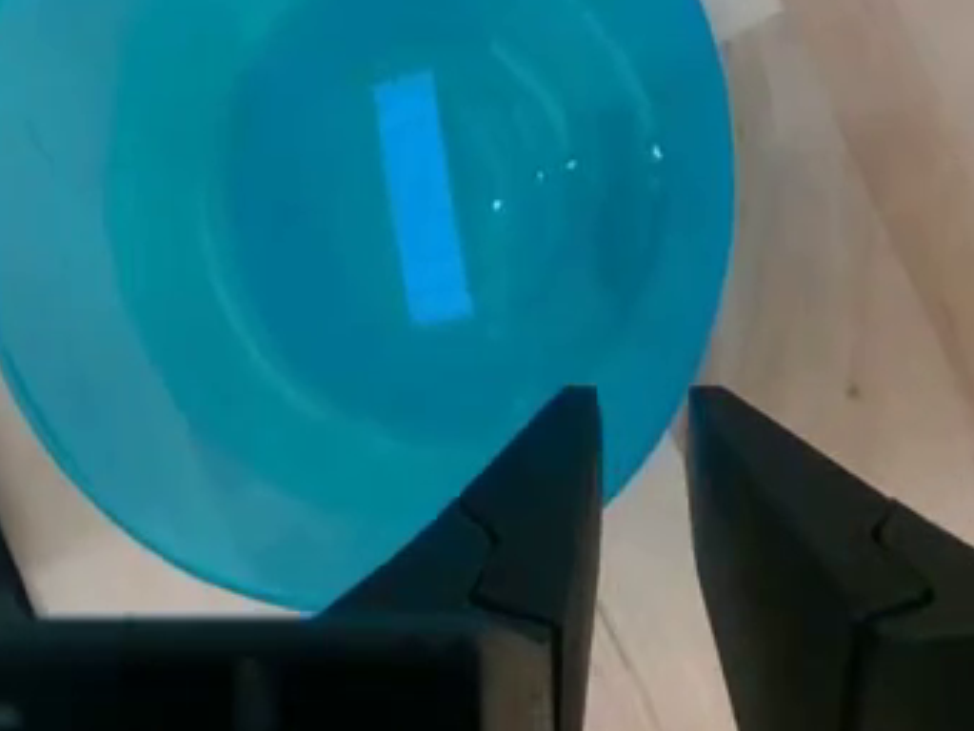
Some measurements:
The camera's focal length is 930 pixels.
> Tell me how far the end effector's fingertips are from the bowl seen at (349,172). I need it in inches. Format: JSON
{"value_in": 3.4}
